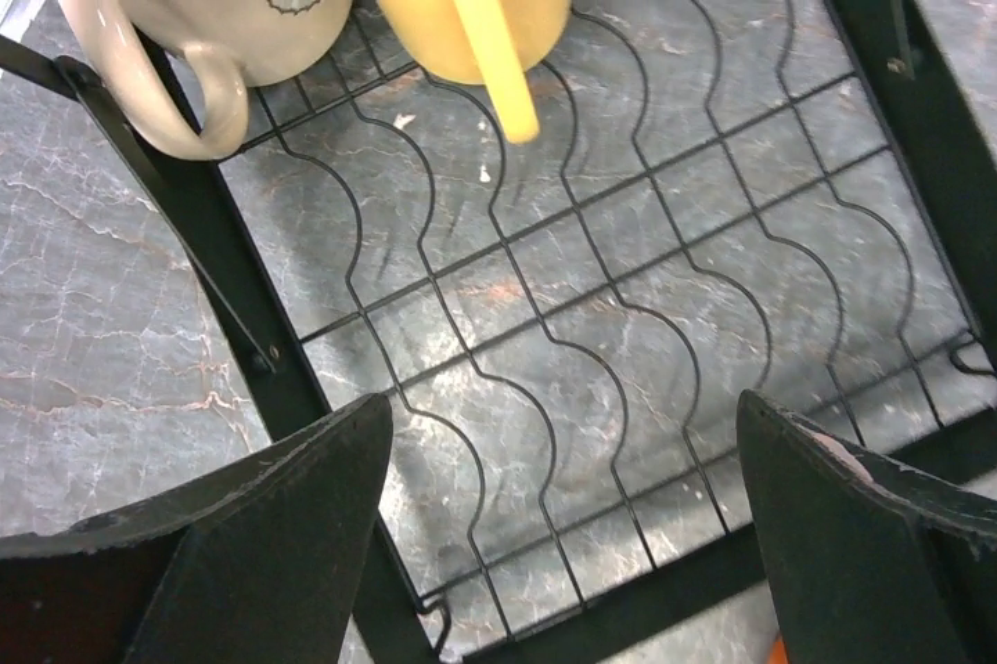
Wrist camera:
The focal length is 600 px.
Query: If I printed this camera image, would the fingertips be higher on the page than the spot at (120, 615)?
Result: Yes.
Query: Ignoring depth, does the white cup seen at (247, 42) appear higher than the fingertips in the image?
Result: Yes.
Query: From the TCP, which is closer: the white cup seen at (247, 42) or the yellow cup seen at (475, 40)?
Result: The yellow cup.
